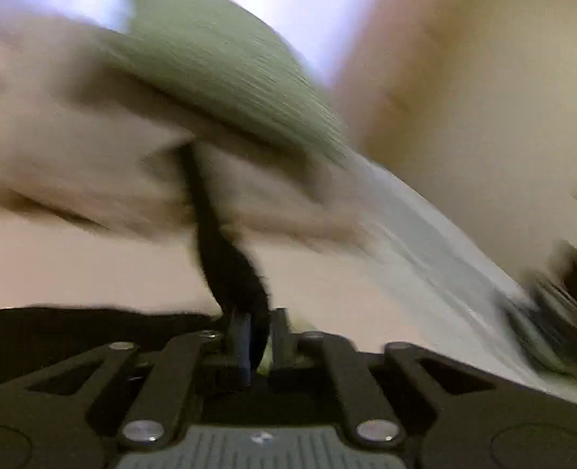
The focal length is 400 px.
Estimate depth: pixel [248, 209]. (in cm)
About 60.8 cm.
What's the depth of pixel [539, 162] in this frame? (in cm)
It's about 178.3 cm away.
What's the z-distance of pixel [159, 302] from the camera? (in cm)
The depth is 41.7 cm.
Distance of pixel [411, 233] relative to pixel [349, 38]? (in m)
That's roughly 1.117 m.
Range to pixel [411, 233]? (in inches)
It's about 45.3 in away.
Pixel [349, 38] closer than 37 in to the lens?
no
